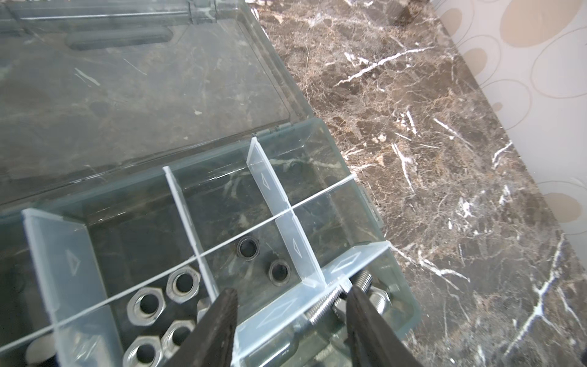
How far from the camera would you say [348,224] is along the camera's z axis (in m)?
0.230

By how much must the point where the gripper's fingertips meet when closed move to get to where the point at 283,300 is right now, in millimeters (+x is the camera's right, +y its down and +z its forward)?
(-6, 45, 85)

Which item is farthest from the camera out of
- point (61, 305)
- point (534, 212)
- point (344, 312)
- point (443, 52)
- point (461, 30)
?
point (461, 30)

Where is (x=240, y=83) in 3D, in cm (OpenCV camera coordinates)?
(-6.2, -11.4, 25.1)

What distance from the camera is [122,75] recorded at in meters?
0.211

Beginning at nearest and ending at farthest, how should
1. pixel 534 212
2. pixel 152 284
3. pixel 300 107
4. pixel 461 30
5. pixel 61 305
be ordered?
pixel 61 305
pixel 152 284
pixel 300 107
pixel 534 212
pixel 461 30

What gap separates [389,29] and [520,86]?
0.299 metres

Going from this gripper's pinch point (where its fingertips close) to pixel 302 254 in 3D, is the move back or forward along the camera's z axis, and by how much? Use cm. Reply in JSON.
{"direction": "forward", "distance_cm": 8.2}

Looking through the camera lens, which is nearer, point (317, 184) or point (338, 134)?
point (317, 184)

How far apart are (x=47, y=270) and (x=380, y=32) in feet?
1.613

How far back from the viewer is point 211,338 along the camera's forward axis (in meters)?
0.066

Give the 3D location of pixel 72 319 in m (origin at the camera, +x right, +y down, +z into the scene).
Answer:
(-0.116, 0.068, 0.109)

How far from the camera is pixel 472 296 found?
263mm

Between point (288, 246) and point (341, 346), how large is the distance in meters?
0.100

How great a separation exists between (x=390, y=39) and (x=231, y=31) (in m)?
0.286

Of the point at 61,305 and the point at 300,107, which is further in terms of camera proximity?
the point at 300,107

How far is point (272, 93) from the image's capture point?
26.0 centimetres

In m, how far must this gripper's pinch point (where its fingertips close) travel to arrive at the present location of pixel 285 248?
0.115

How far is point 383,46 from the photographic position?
14.22 inches

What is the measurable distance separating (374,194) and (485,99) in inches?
14.04

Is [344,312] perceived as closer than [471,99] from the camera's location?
Yes

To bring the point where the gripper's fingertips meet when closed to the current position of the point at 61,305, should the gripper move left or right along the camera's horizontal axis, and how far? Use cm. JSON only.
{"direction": "left", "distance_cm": 12.5}

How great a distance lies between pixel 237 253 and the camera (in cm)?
19.1

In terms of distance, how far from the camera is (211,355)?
66 mm

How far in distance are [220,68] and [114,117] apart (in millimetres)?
121

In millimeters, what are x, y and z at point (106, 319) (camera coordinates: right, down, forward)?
(-131, 90, 145)

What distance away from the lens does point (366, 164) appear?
0.898 feet
